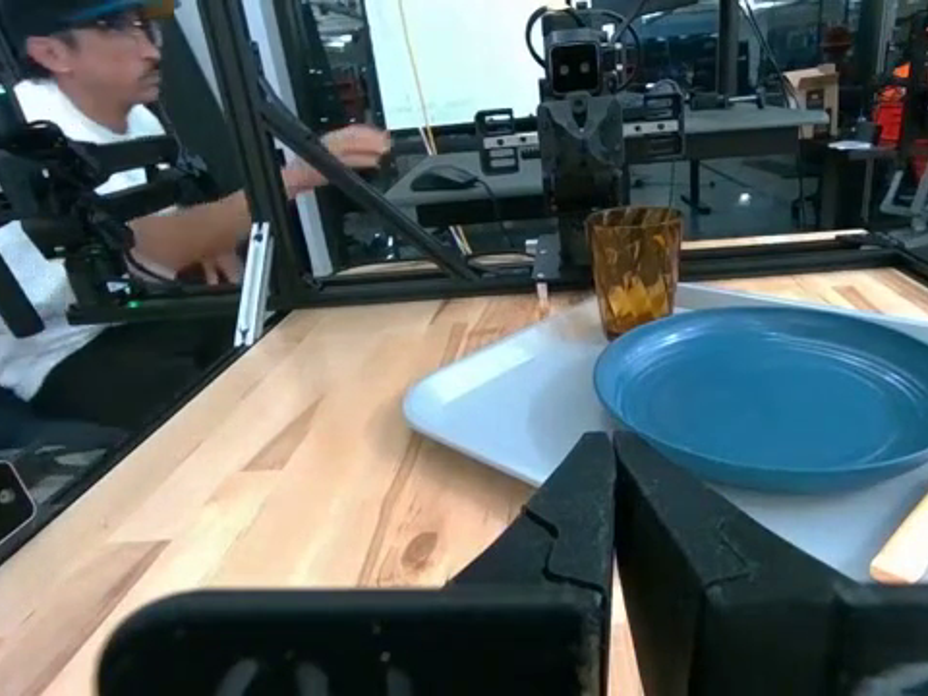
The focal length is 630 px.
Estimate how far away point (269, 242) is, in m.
0.717
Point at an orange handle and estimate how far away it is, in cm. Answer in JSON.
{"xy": [903, 559], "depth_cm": 29.3}
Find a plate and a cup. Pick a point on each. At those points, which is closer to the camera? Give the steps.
Plate: pixel (791, 399), depth ~ 45.4 cm
Cup: pixel (633, 232), depth ~ 52.9 cm
Comparison: 45.4 < 52.9
Answer: plate
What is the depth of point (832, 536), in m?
0.328
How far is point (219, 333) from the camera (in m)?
0.768
